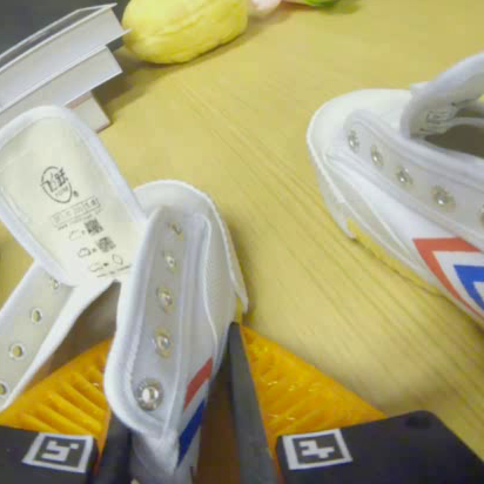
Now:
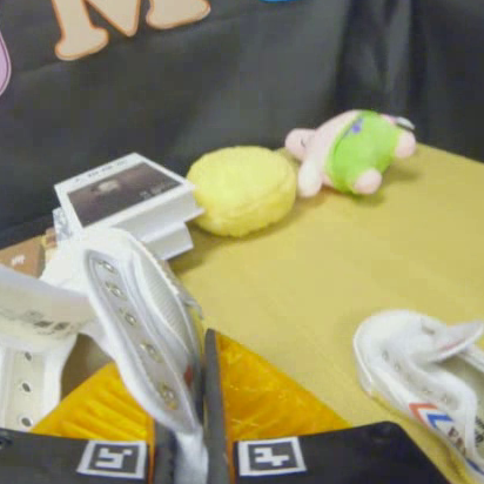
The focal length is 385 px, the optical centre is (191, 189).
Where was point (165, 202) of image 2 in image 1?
[77, 28]
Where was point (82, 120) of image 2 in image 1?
[28, 0]
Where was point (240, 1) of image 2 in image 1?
out of view
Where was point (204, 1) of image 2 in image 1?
out of view
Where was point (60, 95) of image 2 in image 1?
out of view
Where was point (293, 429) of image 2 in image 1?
on the gripper
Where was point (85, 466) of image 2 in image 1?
on the gripper
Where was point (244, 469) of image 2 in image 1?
on the gripper
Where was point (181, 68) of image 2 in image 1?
out of view
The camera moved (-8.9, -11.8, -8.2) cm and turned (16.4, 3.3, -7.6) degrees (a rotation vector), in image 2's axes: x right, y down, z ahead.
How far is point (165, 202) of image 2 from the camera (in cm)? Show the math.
Same point in image 1: (77, 28)
Lens distortion: too large to triangulate
Depth ≈ 47.5 cm
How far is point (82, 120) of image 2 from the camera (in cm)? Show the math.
Same point in image 1: (28, 0)
Lens distortion: too large to triangulate
Depth ≈ 85.0 cm
